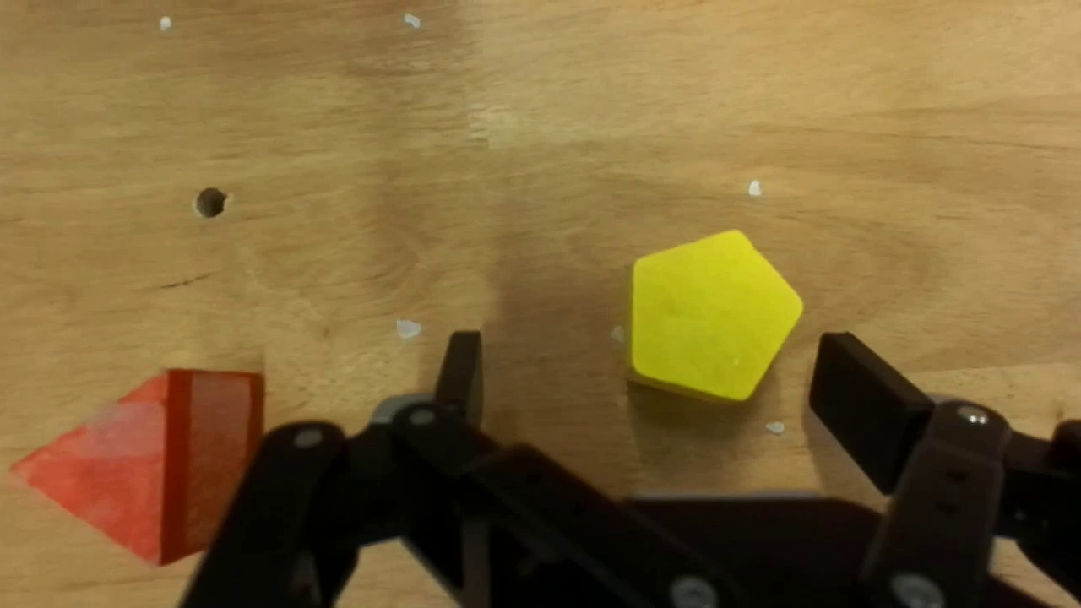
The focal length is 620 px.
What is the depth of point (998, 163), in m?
0.182
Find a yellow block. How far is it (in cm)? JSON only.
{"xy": [714, 317], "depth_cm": 14.1}
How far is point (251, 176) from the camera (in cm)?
19.8
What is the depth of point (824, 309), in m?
0.181
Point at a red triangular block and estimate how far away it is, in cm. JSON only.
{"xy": [118, 469], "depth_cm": 14.7}
